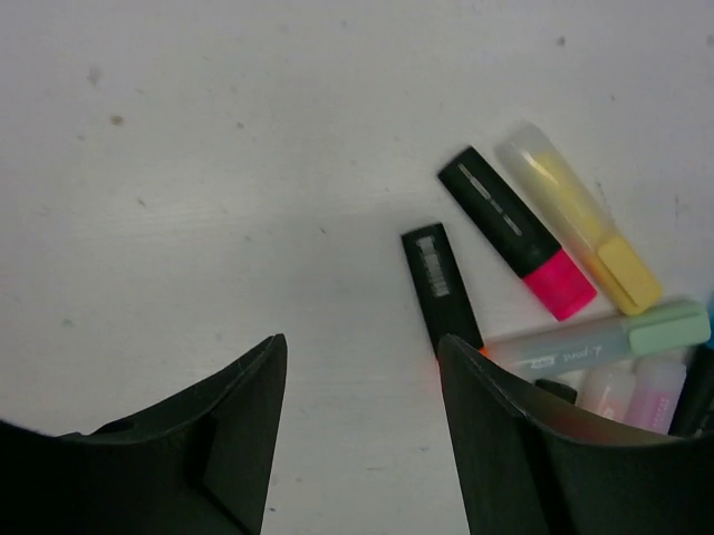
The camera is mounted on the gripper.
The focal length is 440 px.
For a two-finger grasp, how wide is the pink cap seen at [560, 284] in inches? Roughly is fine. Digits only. 1
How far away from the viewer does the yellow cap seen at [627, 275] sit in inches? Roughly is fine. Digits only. 9
